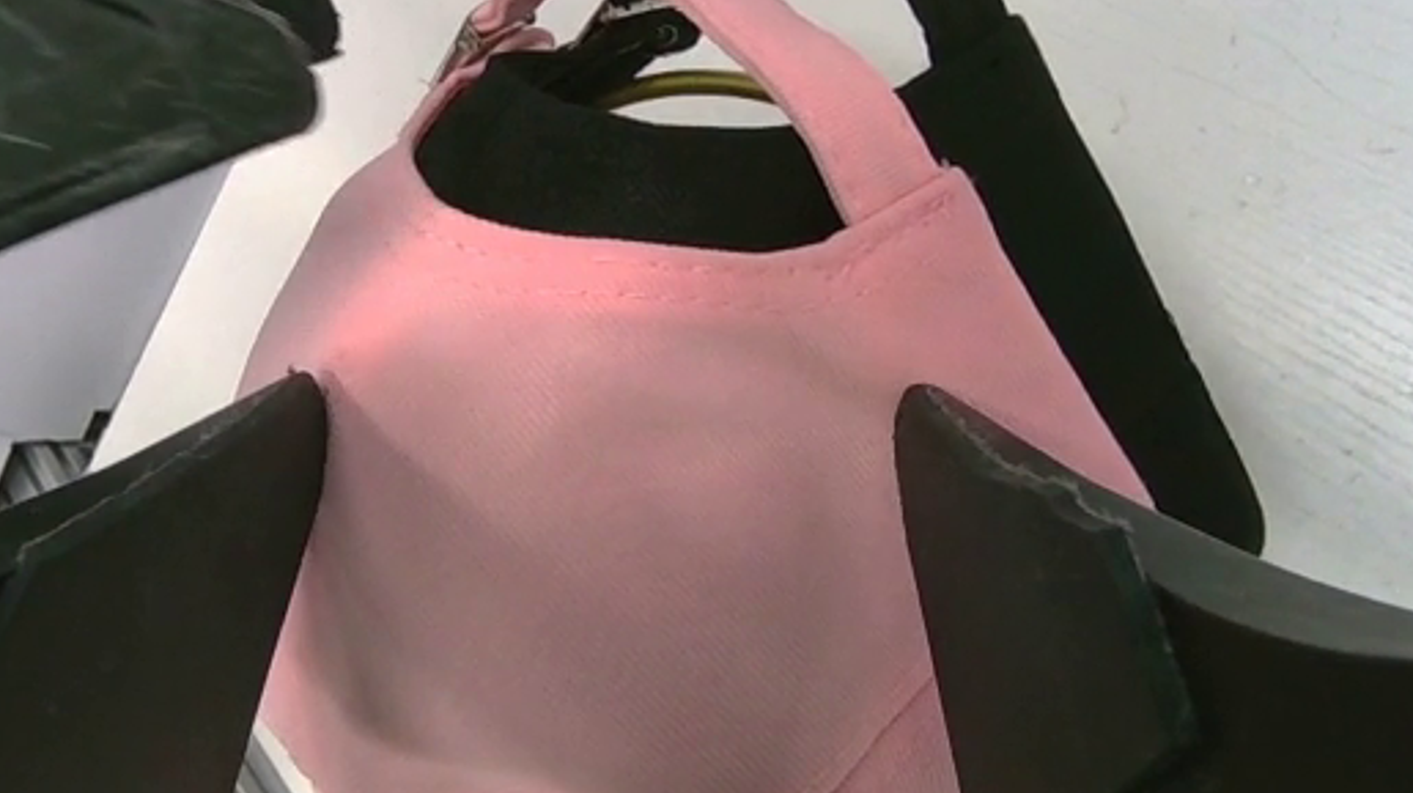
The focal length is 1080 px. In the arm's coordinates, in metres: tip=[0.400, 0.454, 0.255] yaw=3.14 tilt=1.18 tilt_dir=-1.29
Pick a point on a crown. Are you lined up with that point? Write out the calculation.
Crown: pixel (654, 550)
Where the gripper would land if lowered vertically: (608, 410)
Offset right in the image: about 0.011 m
Offset up in the image: about -0.019 m
Image right, in the arm's axes = (cos(yaw), sin(yaw)) = (cos(3.14), sin(3.14)) = (-1.000, 0.002)
Image up, in the arm's axes = (-sin(yaw), cos(yaw)) = (-0.002, -1.000)
Move = offset right * image right + offset up * image up = 0.011 * (-1.000, 0.002) + (-0.019) * (-0.002, -1.000) = (-0.011, 0.019) m
New position = tip + move = (0.400, 0.454) + (-0.011, 0.019) = (0.389, 0.473) m
Distance to move = sqrt((-0.011)^2 + 0.019^2) = 0.022 m
Lined up (within 0.02 m)? 0.022 >= 0.02, so no
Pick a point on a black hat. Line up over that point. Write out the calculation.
Black hat: pixel (1065, 275)
Where the gripper would land if lowered vertically: (608, 410)
Offset right in the image: about 0.052 m
Offset up in the image: about 0.021 m
Image right, in the arm's axes = (cos(yaw), sin(yaw)) = (cos(3.14), sin(3.14)) = (-1.000, 0.002)
Image up, in the arm's axes = (-sin(yaw), cos(yaw)) = (-0.002, -1.000)
Move = offset right * image right + offset up * image up = 0.052 * (-1.000, 0.002) + 0.021 * (-0.002, -1.000) = (-0.052, -0.021) m
New position = tip + move = (0.400, 0.454) + (-0.052, -0.021) = (0.348, 0.433) m
Distance to move = sqrt((-0.052)^2 + (-0.021)^2) = 0.056 m
Lined up already (within 0.02 m)? 0.056 >= 0.02, so no
